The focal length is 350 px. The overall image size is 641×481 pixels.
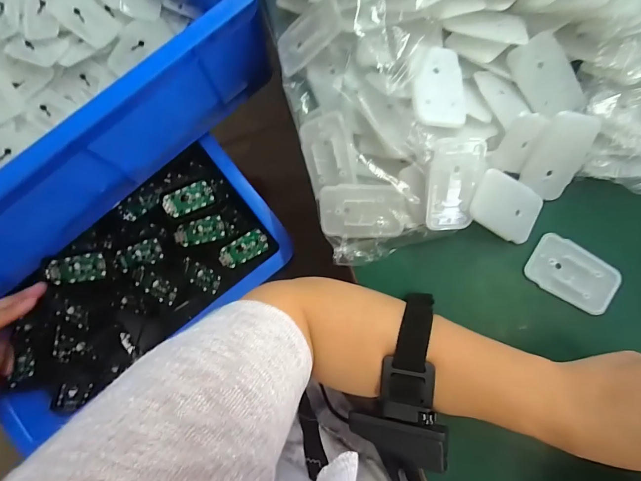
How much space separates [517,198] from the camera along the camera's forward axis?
0.284 meters

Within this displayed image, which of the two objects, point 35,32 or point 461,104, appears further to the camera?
point 35,32

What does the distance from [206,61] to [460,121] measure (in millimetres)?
258

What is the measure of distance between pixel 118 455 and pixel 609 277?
0.350 m

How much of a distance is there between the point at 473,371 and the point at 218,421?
6.47 inches

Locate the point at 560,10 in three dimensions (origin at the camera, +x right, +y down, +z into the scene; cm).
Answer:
(18.4, -17.7, 26.7)

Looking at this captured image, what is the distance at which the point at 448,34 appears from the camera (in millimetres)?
287

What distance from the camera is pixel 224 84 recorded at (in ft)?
1.335

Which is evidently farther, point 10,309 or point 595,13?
point 10,309

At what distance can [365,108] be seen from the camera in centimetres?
28.3

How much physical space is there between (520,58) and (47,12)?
0.494 m

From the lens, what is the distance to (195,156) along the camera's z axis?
0.522 meters

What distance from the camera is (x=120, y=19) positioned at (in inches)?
16.15

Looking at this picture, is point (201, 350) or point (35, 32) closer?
point (201, 350)

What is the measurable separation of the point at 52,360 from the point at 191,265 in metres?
0.207

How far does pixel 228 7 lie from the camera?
317mm

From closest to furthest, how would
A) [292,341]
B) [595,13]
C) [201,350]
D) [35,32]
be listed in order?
1. [201,350]
2. [292,341]
3. [595,13]
4. [35,32]

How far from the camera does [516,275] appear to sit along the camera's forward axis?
0.961ft

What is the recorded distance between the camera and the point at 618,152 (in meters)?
0.262

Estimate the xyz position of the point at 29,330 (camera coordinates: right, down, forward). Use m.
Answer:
(-0.371, 0.114, 0.444)

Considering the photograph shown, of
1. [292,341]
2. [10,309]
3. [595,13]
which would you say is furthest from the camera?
[10,309]

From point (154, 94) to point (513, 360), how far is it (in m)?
0.387

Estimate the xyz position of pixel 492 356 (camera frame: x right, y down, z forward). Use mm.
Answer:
(117, 79, 236)
